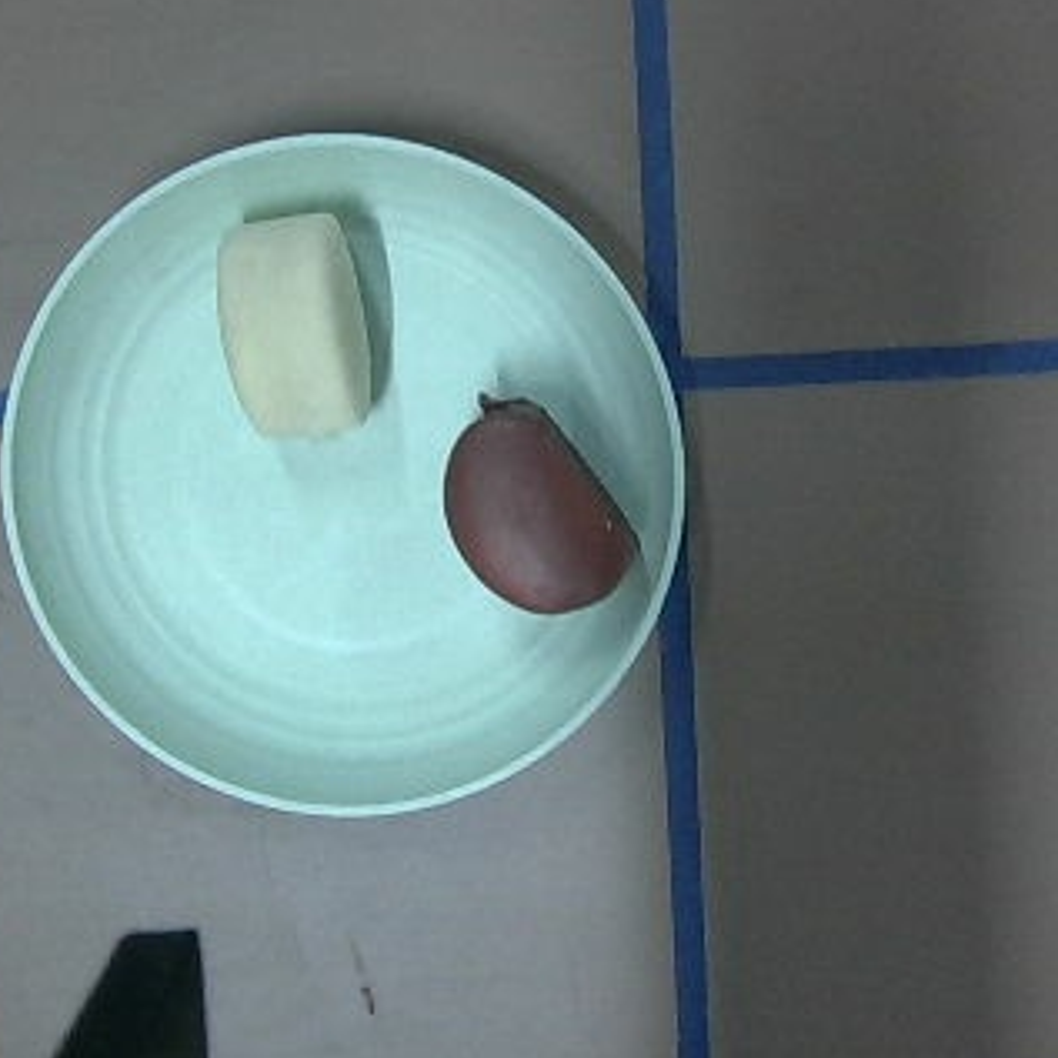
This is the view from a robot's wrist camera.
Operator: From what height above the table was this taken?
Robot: About 469 mm
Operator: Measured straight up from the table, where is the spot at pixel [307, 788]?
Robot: About 19 mm
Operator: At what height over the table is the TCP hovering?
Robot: About 316 mm
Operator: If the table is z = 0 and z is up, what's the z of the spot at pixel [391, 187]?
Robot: About 16 mm
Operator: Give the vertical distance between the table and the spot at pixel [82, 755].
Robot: About 0 mm
